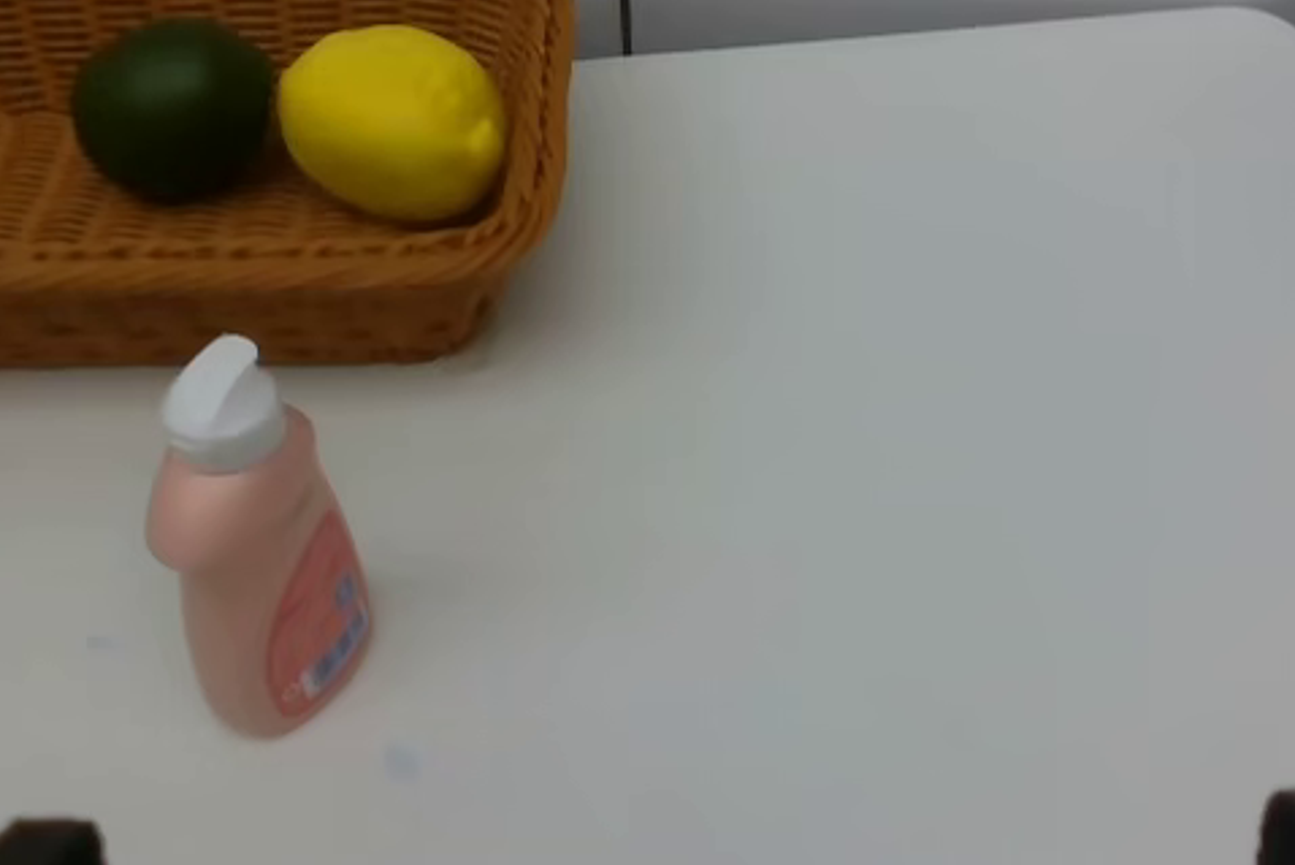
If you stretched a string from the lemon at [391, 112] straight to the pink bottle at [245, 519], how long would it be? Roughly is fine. about 8 inches
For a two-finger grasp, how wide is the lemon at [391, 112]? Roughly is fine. about 3 inches
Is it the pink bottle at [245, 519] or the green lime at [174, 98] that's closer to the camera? the pink bottle
